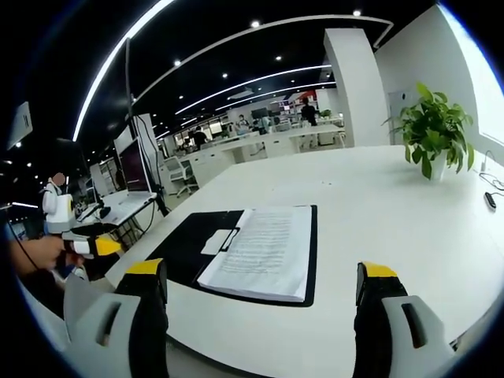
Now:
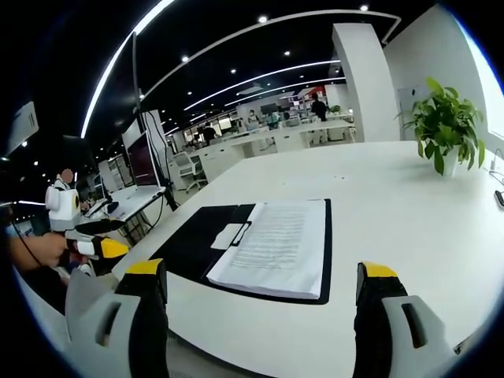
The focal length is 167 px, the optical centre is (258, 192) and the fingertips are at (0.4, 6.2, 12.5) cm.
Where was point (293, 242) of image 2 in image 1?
[279, 247]
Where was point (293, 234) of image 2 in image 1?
[279, 239]
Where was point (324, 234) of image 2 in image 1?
[310, 239]
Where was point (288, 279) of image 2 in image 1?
[275, 283]
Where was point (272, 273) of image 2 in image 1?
[259, 277]
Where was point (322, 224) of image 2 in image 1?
[308, 230]
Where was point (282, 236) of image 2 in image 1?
[268, 242]
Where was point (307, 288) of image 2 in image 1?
[292, 292]
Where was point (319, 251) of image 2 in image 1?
[304, 256]
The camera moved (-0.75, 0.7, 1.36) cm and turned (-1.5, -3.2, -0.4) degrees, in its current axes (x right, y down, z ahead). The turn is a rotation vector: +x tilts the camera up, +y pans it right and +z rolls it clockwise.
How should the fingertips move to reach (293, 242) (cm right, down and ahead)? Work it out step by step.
Same point in image 1: (279, 247)
Lens distortion: small
Corrected for the turn = (279, 247) rotated by (1.5, 3.2, 0.4) degrees = (288, 243)
Disparity in x = 288 − 293 = -5 px, too small to triangulate
Estimated depth ≈ 32.7 cm
Right of the camera ≈ 7.1 cm
Down from the camera ≈ 10.2 cm
Offset = (right, down, depth) − fingertips = (7.1, 10.2, 32.7) − (0.4, 6.2, 12.5) = (6.7, 4.0, 20.2) cm
Between the fingers? no
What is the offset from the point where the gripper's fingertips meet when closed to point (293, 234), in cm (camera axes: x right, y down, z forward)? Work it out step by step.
Same point in image 1: (279, 239)
Lens distortion: small
Corrected for the turn = (279, 239) rotated by (1.5, 3.2, 0.4) degrees = (288, 235)
Disparity in x = 288 − 293 = -5 px, too small to triangulate
Estimated depth ≈ 35.2 cm
Right of the camera ≈ 7.5 cm
Down from the camera ≈ 9.1 cm
Offset = (right, down, depth) − fingertips = (7.5, 9.1, 35.2) − (0.4, 6.2, 12.5) = (7.1, 2.9, 22.7) cm
Between the fingers? no
